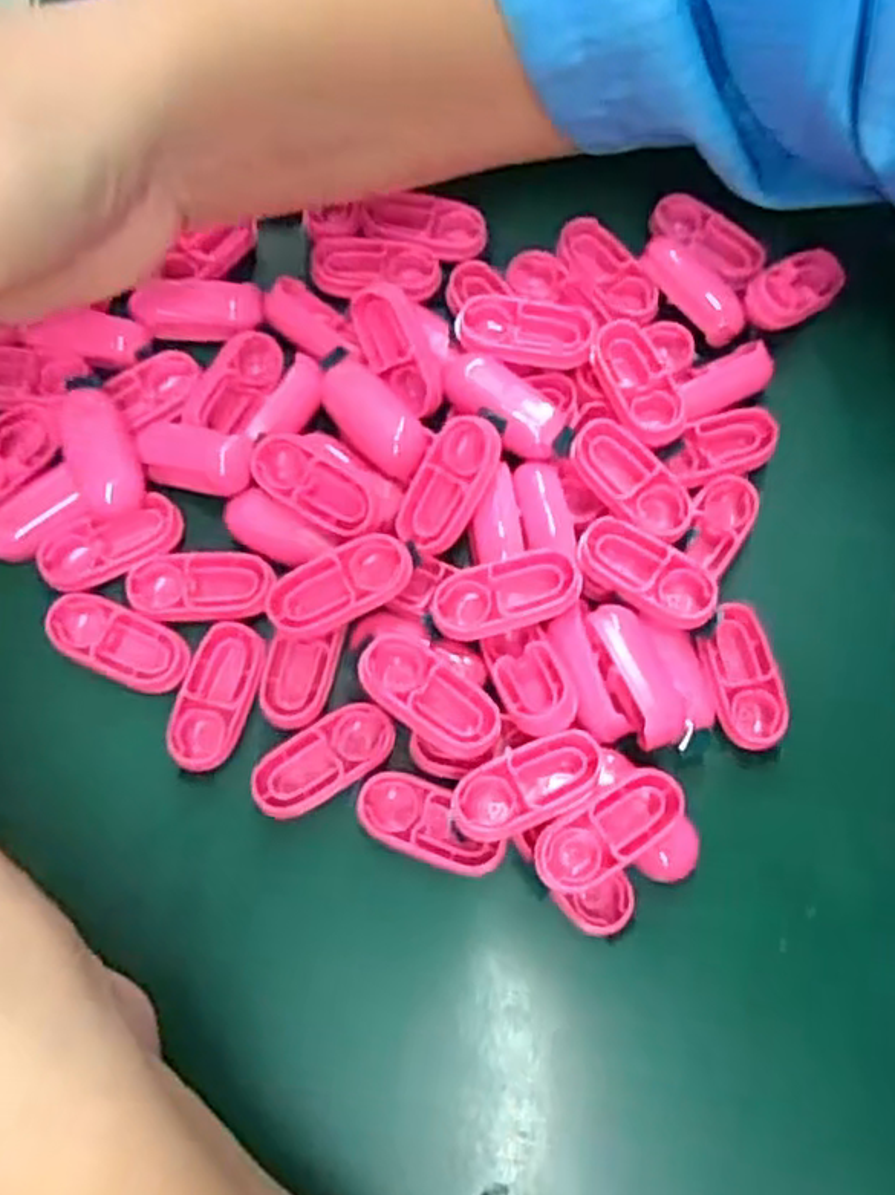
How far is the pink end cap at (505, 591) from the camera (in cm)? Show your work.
Endpoints: (430, 616), (580, 575)
Real size ≈ 3.6 cm
Apparent size = sqrt((580 - 430)^2 + (616 - 575)^2) = 156 px
Focal length ≈ 980 px
Distance from the camera = focal length * real size / apparent size = 980 * 3.6 / 156 = 22.6 cm
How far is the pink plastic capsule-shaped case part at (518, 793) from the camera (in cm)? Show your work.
Endpoints: (455, 824), (601, 748)
Real size ≈ 3.6 cm
Apparent size = sqrt((601 - 455)^2 + (824 - 748)^2) = 165 px
Distance from the camera = focal length * real size / apparent size = 980 * 3.6 / 165 = 21.4 cm
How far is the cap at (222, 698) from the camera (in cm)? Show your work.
Endpoints: (244, 624), (187, 773)
Real size ≈ 3.6 cm
Apparent size = sqrt((244 - 187)^2 + (773 - 624)^2) = 160 px
Distance from the camera = focal length * real size / apparent size = 980 * 3.6 / 160 = 22.1 cm
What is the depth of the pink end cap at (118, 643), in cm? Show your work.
Endpoints: (48, 608), (186, 677)
Real size ≈ 3.5 cm
Apparent size = sqrt((186 - 48)^2 + (677 - 608)^2) = 154 px
Distance from the camera = focal length * real size / apparent size = 980 * 3.5 / 154 = 22.3 cm
